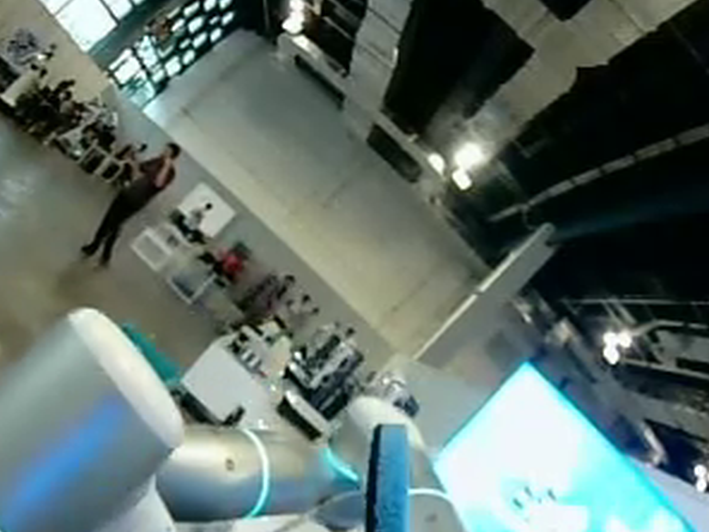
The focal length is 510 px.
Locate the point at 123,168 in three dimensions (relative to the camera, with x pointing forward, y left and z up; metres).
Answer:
(8.769, 4.285, 2.035)

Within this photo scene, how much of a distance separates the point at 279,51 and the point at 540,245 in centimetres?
641.4

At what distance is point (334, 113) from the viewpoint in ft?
31.63

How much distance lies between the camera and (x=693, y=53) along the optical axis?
13.058ft

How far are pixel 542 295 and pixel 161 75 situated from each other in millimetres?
8556

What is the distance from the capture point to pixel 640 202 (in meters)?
5.79

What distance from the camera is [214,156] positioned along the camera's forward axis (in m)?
9.16

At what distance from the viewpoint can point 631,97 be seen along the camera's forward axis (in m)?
5.07

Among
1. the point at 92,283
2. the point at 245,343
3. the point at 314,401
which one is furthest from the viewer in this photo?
the point at 314,401

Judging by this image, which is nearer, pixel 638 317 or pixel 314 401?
pixel 314 401

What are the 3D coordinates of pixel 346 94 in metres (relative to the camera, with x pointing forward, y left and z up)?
(9.498, 0.211, 3.366)

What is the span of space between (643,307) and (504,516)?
6554mm

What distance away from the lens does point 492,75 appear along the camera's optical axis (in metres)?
6.67

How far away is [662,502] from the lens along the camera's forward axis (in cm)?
151.1

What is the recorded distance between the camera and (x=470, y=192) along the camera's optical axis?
911.7 cm

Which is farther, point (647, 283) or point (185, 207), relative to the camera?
point (185, 207)

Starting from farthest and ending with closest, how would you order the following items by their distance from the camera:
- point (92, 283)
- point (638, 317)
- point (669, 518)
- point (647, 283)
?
point (638, 317), point (647, 283), point (92, 283), point (669, 518)

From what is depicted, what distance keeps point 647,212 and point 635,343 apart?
9.901 ft

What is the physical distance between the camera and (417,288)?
8.91 m

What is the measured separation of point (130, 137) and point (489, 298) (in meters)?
7.18

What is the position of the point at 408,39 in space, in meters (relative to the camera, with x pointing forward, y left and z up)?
(7.296, -0.728, 3.566)

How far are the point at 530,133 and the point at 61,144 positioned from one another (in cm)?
797.5

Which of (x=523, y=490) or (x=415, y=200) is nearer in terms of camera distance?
(x=523, y=490)
